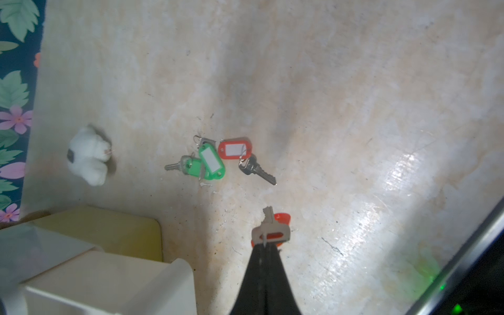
Which of these two is further from the camera: the white plush toy, the beige marbled worktop? The white plush toy.
Find the distance between the beige marbled worktop located at [354, 109] and the white plush toy located at [90, 161]. A rough figure will do. Write numbers in words. Thirty-eight centimetres.
I'd like the real length of the white plush toy, please. A rough figure will do. Write numbers in words. Eight centimetres.
